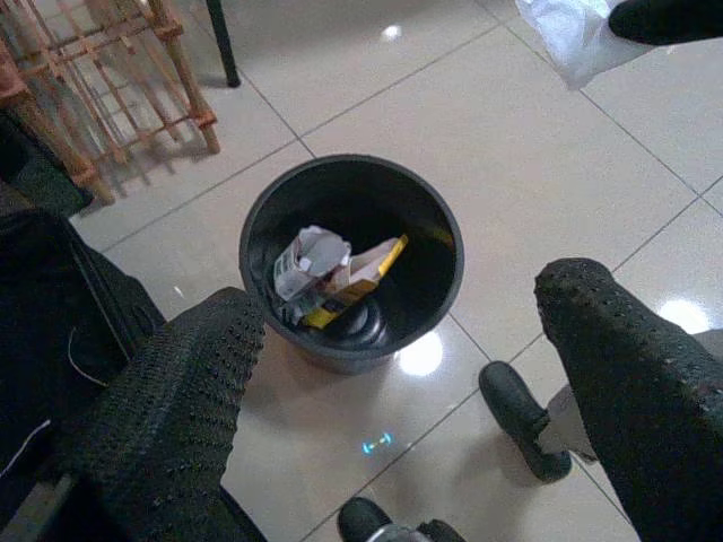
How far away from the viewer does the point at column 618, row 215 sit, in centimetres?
80.6

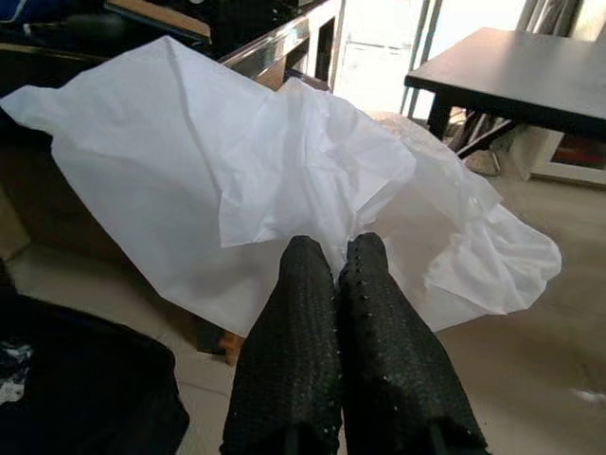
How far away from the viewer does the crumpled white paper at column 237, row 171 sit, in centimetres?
10.5

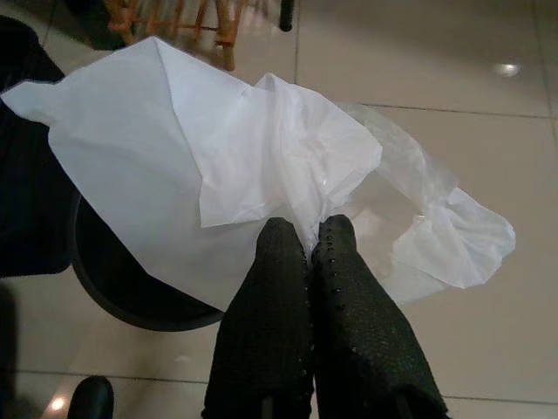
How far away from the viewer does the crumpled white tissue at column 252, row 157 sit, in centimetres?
11.1

